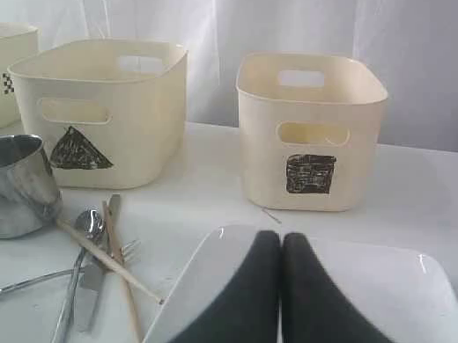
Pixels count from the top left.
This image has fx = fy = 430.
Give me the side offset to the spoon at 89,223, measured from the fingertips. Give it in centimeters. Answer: 21.1 left
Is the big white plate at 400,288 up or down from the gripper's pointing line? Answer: down
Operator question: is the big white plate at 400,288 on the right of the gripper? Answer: yep
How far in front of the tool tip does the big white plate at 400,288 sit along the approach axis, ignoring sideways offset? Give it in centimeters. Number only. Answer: 24.3
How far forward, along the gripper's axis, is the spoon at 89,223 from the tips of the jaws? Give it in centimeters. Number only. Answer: 33.2
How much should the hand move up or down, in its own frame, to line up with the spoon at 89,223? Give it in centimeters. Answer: 18.5 down
